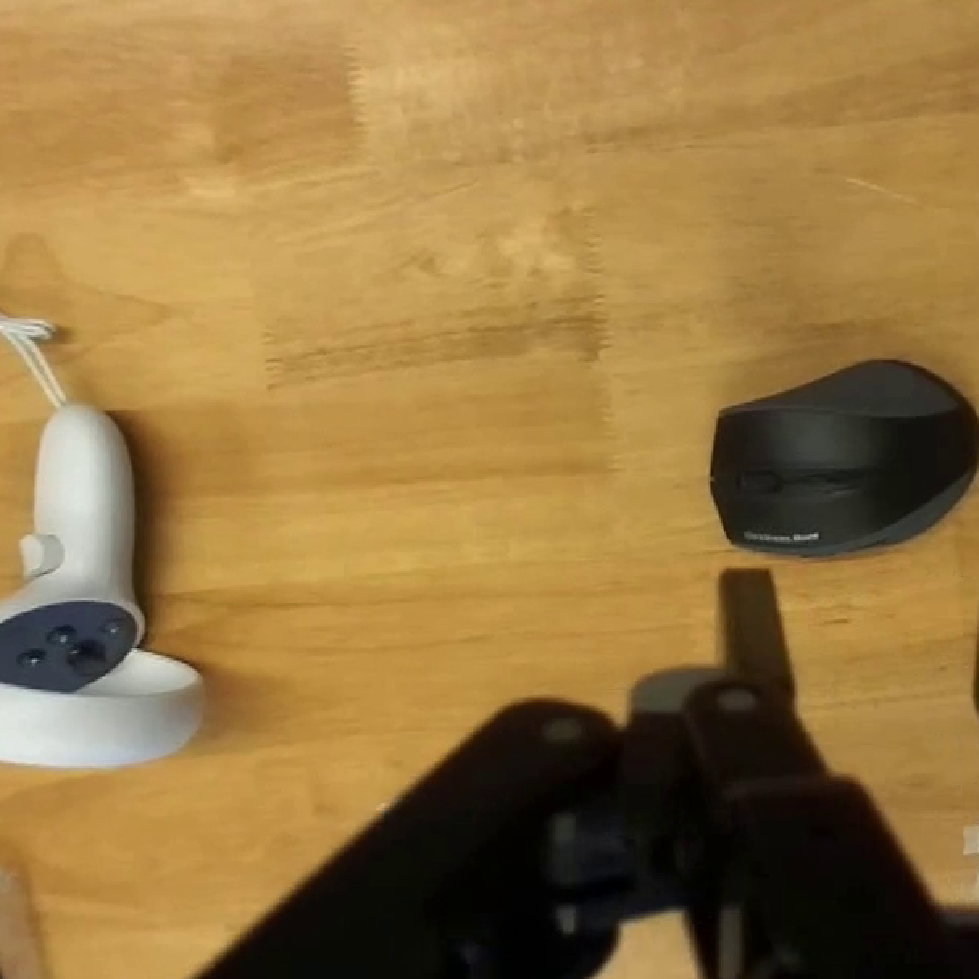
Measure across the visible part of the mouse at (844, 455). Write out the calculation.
True size ≈ 6.7 cm
Edges: (819, 378), (875, 547)
Apparent size = √((875 − 819)² + (547 − 378)²) = 178 px
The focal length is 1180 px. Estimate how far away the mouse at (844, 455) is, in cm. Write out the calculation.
Distance from the camera = focal length × true size / apparent size = 1180 × 6.7 / 178 = 44.4 cm
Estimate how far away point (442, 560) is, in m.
0.48
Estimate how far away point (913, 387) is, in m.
0.44
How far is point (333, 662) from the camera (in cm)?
49.4
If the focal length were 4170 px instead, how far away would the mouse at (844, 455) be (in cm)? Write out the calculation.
Distance from the camera = focal length × true size / apparent size = 4170 × 6.7 / 178 = 157.0 cm
